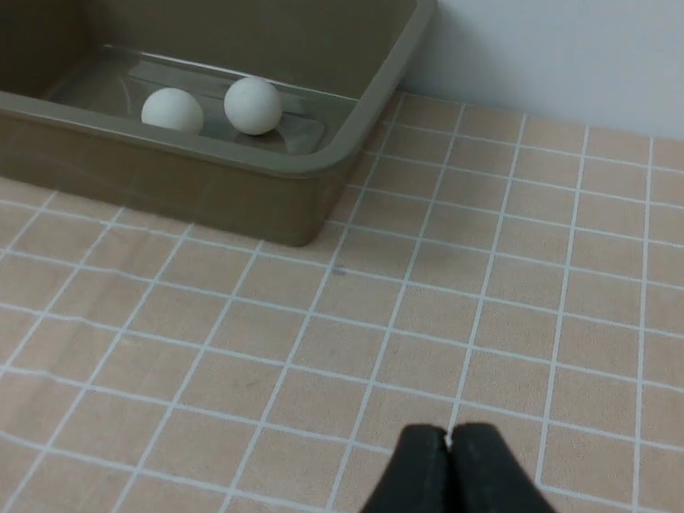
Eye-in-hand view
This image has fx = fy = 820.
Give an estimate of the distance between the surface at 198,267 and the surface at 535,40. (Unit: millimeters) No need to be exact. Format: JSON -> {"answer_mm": 289}
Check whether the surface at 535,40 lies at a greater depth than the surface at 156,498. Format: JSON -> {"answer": true}
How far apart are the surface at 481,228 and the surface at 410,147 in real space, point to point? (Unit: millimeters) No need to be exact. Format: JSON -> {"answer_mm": 96}
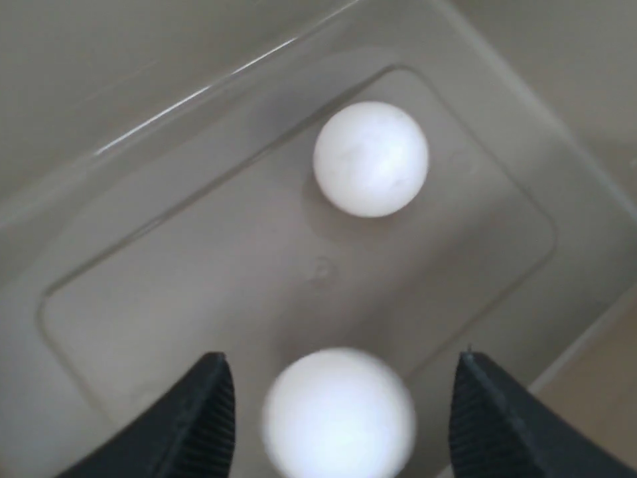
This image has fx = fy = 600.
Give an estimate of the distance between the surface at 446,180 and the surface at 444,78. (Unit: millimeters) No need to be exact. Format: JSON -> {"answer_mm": 47}
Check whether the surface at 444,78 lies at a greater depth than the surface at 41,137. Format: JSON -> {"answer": true}
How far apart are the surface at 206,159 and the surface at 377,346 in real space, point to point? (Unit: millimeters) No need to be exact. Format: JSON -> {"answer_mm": 95}
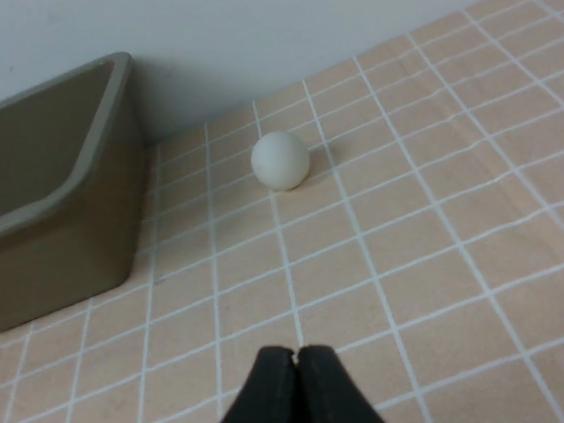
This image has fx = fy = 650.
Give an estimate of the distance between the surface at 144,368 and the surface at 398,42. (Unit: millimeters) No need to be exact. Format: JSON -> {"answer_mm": 349}
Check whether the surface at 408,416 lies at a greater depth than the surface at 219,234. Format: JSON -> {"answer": false}
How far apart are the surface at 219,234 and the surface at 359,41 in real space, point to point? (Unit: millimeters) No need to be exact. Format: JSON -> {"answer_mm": 234}
